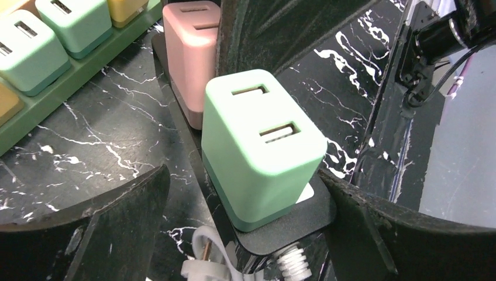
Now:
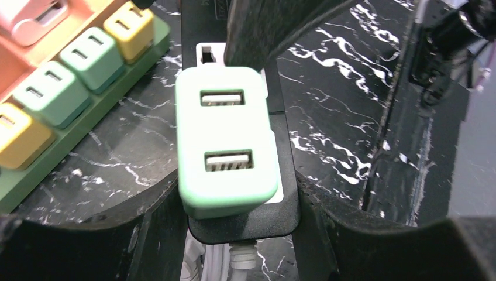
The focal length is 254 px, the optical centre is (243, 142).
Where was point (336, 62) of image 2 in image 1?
[332, 55]
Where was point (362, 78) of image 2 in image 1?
[354, 73]
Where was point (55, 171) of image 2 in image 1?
[19, 146]
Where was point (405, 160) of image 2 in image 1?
[386, 158]
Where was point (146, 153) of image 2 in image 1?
[131, 132]
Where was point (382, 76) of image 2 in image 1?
[372, 74]
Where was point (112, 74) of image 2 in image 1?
[97, 36]
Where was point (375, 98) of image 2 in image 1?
[365, 94]
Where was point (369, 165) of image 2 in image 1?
[355, 160]
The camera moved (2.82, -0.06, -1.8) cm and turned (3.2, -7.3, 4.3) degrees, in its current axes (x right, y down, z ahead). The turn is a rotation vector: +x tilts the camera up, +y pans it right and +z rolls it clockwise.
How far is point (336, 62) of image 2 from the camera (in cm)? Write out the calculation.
Match in image 1: (332, 55)
Lens distortion: small
Without the rotation = (332, 55) rotated by (-3.2, 7.3, -4.3) degrees = (361, 59)
Parallax in x = 361 − 336 = 25 px
Pixels from centre = 361 − 243 = 118 px
Depth = (focal length × move right − pixels from centre × move ahead) / parallax = (254 × 2.82 − 118 × (-1.8)) / 25 = (716.28 − (-212.4)) / 25 = 928.68 / 25 = 37.1 cm
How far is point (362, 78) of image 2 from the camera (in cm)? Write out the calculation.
Match in image 1: (354, 73)
Lens distortion: small
Without the rotation = (354, 73) rotated by (-3.2, 7.3, -4.3) degrees = (388, 74)
Parallax in x = 388 − 362 = 26 px
Pixels from centre = 388 − 243 = 145 px
Depth = (focal length × move right − pixels from centre × move ahead) / parallax = (254 × 2.82 − 145 × (-1.8)) / 26 = (716.28 − (-261)) / 26 = 977.28 / 26 = 37.6 cm
